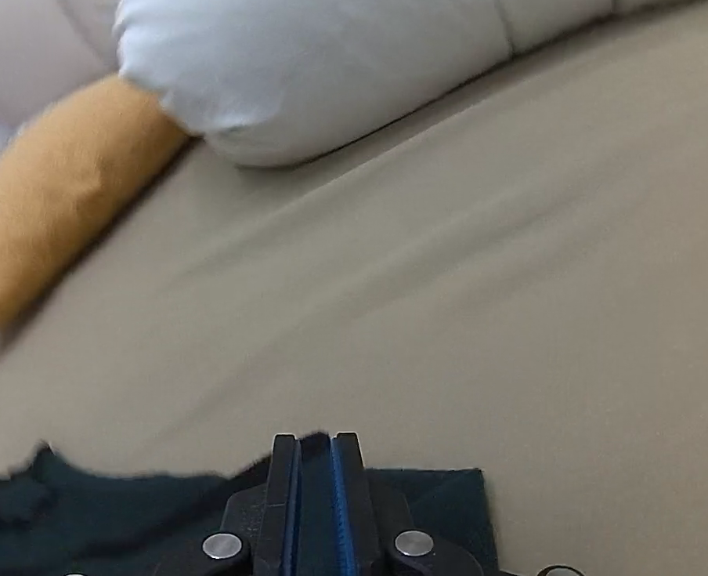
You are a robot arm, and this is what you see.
Q: What distance separates the spot at pixel 102,186 from the camera?
A: 40.9 centimeters.
Q: Where along the depth axis is the spot at pixel 660,514, counting from the camera?
A: 10.4 centimeters.
Q: Which one is closer to the lens, the spot at pixel 175,382 or the spot at pixel 19,75, in this image?
A: The spot at pixel 175,382.
Q: ok so the spot at pixel 372,378 and the spot at pixel 575,460, which one is further away from the camera in this shot
A: The spot at pixel 372,378.
